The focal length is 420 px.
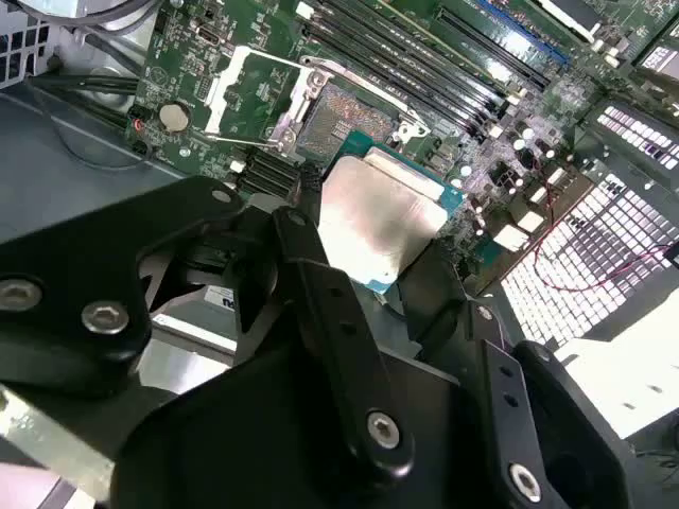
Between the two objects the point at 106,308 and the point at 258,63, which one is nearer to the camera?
the point at 106,308

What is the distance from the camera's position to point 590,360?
239mm

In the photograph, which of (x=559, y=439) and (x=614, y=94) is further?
(x=614, y=94)

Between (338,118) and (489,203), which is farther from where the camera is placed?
(489,203)

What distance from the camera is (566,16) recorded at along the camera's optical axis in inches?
8.20

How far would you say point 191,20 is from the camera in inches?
10.51

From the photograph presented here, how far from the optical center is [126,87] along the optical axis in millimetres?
302

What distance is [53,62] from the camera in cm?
29.3

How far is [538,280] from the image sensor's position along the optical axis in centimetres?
30.3

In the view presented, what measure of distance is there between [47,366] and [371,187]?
0.342 ft

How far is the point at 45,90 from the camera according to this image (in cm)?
30.1

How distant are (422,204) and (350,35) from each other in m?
0.176

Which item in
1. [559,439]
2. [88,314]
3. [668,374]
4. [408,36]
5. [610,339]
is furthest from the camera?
[668,374]

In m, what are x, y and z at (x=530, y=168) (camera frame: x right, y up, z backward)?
(0.144, 0.063, -0.313)

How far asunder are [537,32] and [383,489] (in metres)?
0.290

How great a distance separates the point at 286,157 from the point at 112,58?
0.141 m

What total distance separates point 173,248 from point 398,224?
8.1cm

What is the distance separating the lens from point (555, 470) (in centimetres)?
9.1

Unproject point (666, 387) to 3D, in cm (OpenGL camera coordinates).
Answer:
(36.6, -15.0, -46.3)

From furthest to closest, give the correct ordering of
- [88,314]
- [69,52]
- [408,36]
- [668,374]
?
1. [668,374]
2. [69,52]
3. [408,36]
4. [88,314]

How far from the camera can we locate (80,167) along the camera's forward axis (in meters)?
0.277

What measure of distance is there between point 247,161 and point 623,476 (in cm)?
28.6

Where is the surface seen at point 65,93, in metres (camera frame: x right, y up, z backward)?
(-0.202, 0.118, -0.308)
